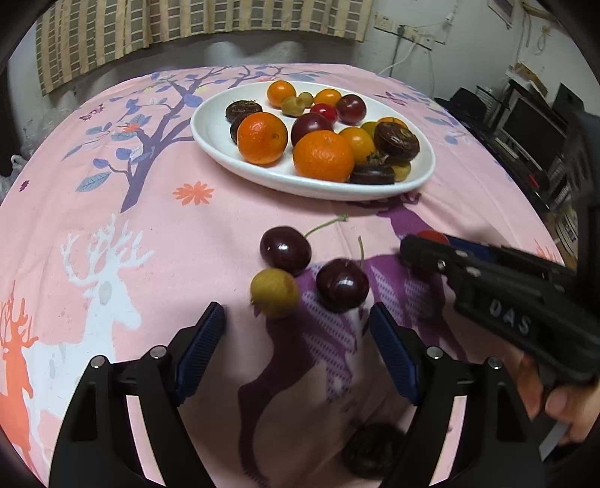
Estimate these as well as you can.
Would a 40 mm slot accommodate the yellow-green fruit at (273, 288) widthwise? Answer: Yes.
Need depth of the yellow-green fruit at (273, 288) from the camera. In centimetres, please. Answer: 11.0 cm.
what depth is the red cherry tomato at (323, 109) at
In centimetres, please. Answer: 22.5 cm.
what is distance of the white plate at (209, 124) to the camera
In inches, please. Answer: 8.0 in.
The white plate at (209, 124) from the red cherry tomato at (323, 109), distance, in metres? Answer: 0.126 m.
